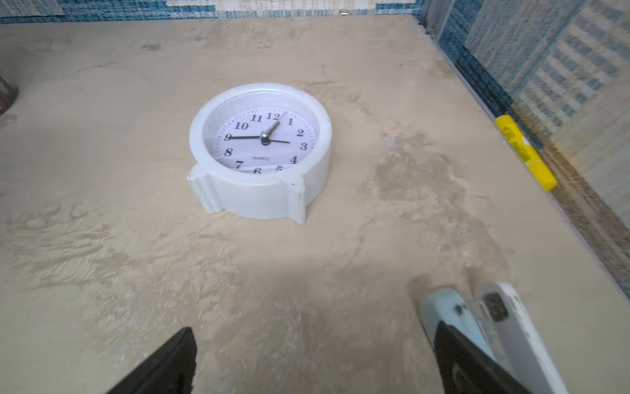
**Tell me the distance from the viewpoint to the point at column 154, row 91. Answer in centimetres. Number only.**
27.1

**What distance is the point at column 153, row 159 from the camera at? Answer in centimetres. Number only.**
21.8

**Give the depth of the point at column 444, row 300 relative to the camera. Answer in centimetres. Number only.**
13.7

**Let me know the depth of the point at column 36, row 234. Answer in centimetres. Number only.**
17.5

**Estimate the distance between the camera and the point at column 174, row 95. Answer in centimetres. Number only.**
26.9

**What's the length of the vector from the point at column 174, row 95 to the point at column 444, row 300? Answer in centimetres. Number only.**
30.3

